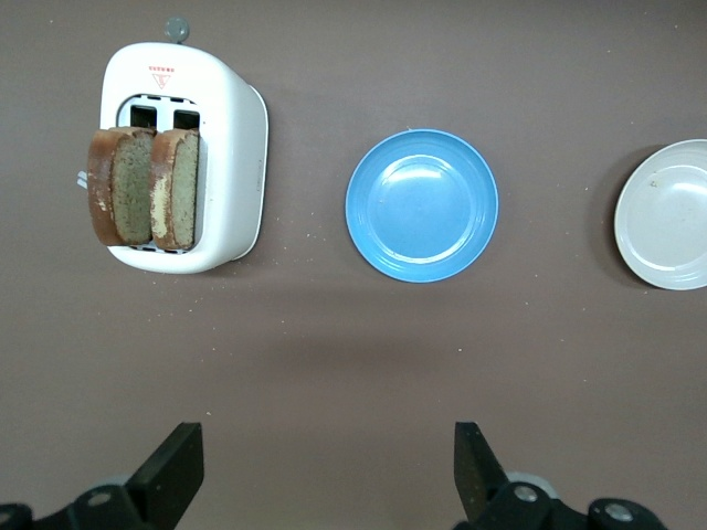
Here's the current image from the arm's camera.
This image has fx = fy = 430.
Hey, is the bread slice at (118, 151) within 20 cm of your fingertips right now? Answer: No.
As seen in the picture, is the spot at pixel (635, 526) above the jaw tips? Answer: No.
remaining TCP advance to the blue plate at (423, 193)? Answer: Roughly 41.8 cm.
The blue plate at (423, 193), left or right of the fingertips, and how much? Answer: 9.7 cm to the right.
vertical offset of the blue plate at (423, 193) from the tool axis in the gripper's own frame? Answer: 12.7 cm up.
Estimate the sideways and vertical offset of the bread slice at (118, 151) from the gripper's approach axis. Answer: 18.7 cm to the left; 14.3 cm up.
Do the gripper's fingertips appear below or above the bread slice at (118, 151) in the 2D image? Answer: Below.
